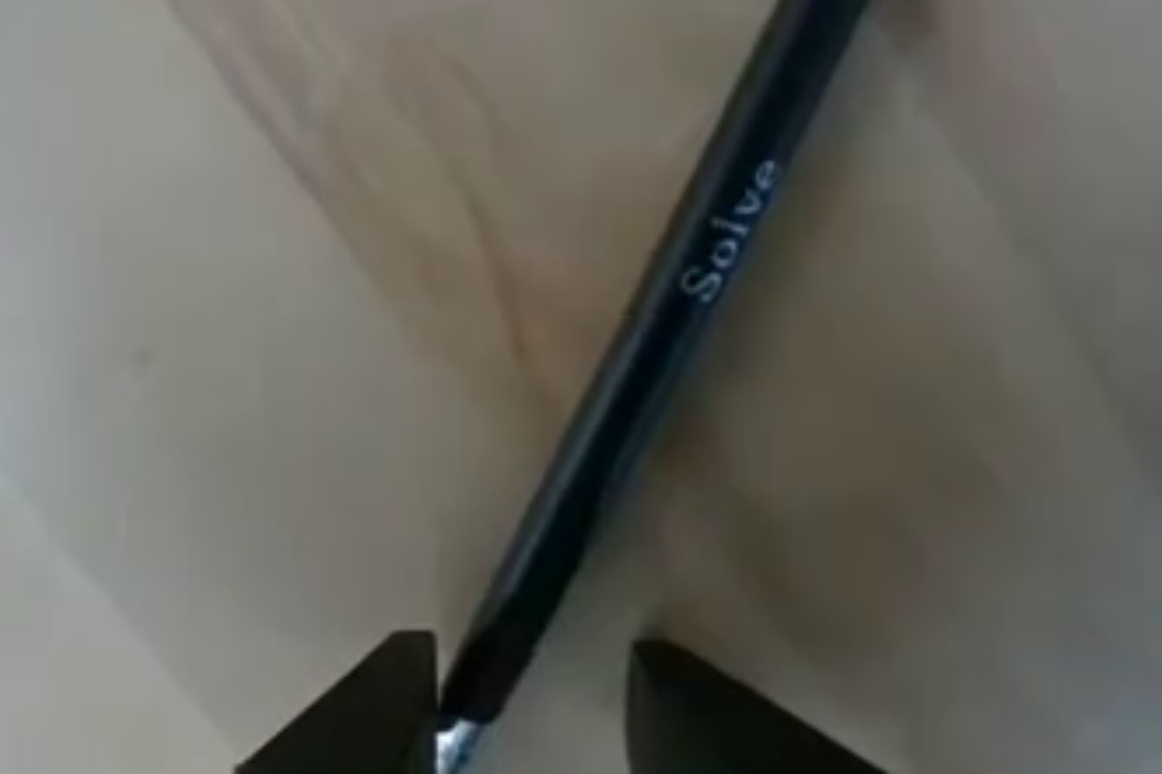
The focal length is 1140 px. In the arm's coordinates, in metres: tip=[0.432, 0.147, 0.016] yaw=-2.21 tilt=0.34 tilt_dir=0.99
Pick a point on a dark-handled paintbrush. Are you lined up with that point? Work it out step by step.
Dark-handled paintbrush: pixel (673, 323)
Going straight down, the gripper lands at: (559, 698)
Offset right in the image ≈ 0.009 m
Offset up in the image ≈ 0.038 m
Image right, in the arm's axes = (cos(yaw), sin(yaw)) = (cos(-2.21), sin(-2.21)) = (-0.597, -0.803)
Image up, in the arm's axes = (-sin(yaw), cos(yaw)) = (0.803, -0.597)
Move = offset right · image right + offset up · image up = 0.009 · (-0.597, -0.803) + 0.038 · (0.803, -0.597) = (0.025, -0.030) m
Goal = tip + move = (0.432, 0.147) + (0.025, -0.030) = (0.457, 0.117) m
Length of the move = √(0.025² + (-0.030)²) = 0.039 m
Lined up (within 0.02 m)? 0.039 ≥ 0.02, so no
